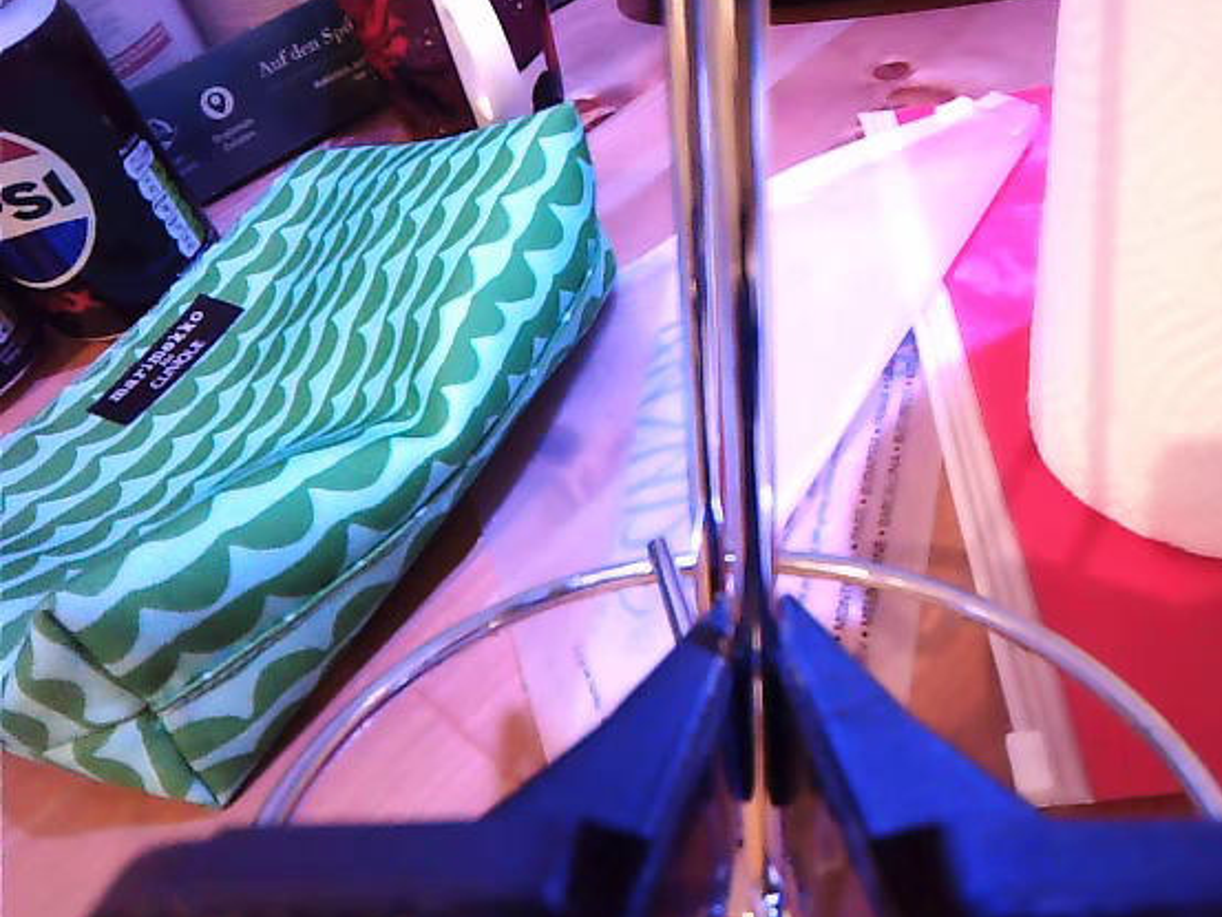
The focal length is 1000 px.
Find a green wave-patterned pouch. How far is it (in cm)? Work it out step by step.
Pixel: (286, 418)
Endpoints: (15, 753), (495, 124)
Size in pixels = sqrt((495 - 15)**2 + (753 - 124)**2) = 791 px
True size ~ 20.6 cm
Depth = focal length * true size / size in pixels = 1000 * 20.6 / 791 = 26.0 cm
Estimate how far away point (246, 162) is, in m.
0.411
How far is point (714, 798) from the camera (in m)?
0.101
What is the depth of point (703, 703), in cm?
10.0
